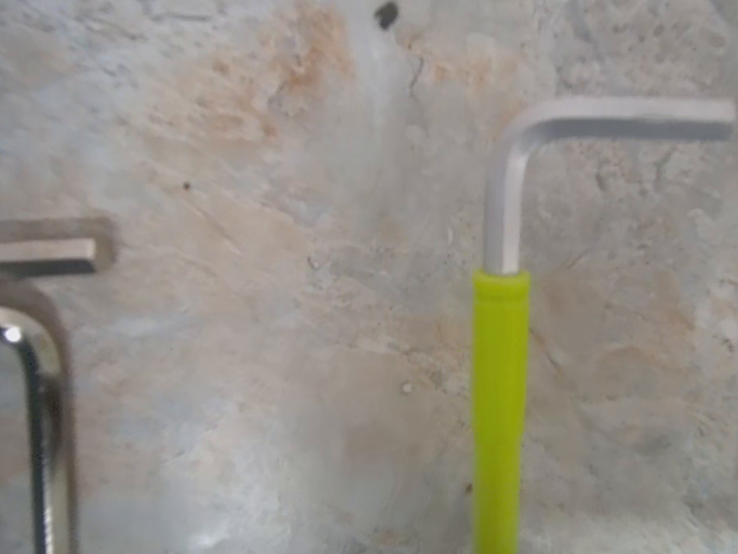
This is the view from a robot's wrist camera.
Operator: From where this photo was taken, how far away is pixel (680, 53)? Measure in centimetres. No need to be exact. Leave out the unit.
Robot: 8
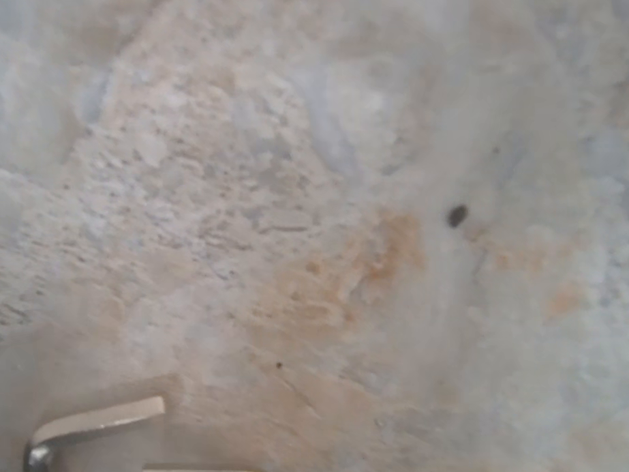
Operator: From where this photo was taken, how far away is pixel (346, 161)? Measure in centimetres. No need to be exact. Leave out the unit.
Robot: 8
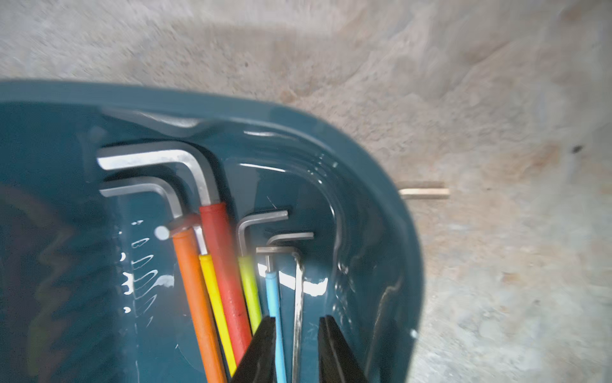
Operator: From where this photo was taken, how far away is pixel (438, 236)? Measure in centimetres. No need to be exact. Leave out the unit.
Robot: 12
